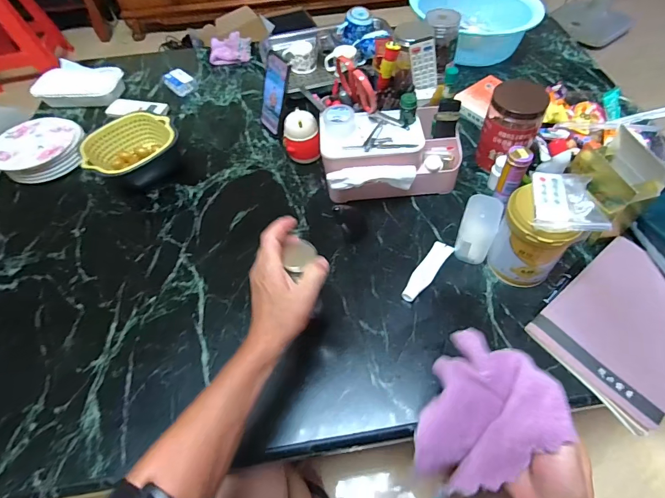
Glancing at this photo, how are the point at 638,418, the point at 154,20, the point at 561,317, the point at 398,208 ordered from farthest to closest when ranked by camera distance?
the point at 154,20 → the point at 398,208 → the point at 561,317 → the point at 638,418

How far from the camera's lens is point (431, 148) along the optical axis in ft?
2.160

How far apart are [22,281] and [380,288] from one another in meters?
0.602

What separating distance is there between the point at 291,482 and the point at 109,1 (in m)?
2.587

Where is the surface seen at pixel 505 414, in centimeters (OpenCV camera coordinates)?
(16.6, 15.8, 33.9)

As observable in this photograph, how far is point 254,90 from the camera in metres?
0.926

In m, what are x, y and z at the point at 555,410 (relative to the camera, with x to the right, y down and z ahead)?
(0.198, 0.144, 0.311)

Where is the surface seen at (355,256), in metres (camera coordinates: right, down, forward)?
(0.043, 0.012, 0.632)

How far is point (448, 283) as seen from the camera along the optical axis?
58.1cm

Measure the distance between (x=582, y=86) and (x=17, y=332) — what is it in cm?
122.6

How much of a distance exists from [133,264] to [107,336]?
0.430ft

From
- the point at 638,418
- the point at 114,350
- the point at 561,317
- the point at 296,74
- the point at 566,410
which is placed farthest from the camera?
the point at 296,74

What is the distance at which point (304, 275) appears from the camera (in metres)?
0.425

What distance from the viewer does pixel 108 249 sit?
69.9 centimetres

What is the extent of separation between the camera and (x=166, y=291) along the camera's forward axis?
63.3cm

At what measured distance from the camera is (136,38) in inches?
83.93

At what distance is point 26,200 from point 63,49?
185.9 centimetres

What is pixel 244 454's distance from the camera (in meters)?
0.478

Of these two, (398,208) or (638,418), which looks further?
(398,208)

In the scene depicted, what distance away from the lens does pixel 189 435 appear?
0.355 metres

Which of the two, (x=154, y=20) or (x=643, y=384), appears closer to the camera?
(x=643, y=384)

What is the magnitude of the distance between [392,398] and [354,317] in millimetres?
130
